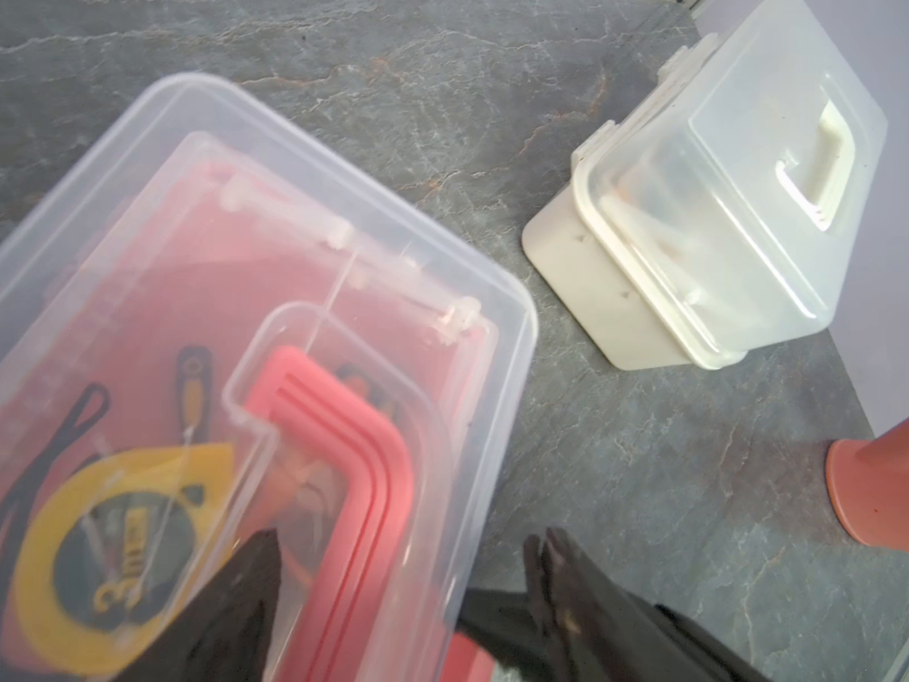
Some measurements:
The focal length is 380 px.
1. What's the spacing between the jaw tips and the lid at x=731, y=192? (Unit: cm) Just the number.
22.9
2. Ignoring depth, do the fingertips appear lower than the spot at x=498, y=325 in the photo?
yes
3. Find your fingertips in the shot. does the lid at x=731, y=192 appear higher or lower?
higher
